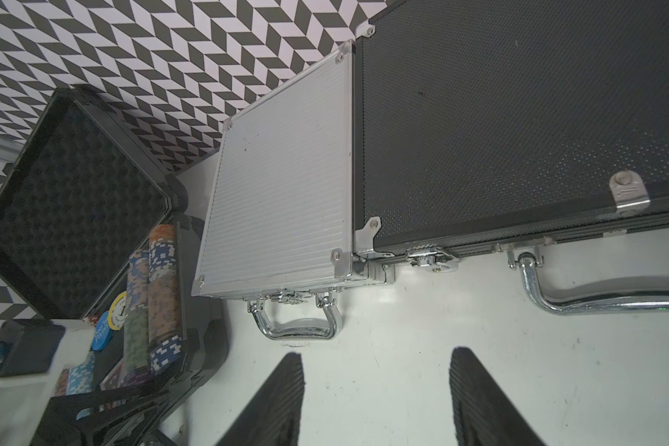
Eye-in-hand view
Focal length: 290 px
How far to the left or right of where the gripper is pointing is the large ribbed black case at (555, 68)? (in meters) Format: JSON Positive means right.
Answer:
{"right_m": 0.117}
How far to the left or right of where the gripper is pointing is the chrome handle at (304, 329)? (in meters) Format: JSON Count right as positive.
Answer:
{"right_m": -0.036}
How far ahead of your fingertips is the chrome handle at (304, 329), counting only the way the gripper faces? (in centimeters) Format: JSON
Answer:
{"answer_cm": 11.7}
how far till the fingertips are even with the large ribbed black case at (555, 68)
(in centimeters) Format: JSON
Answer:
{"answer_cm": 11.2}
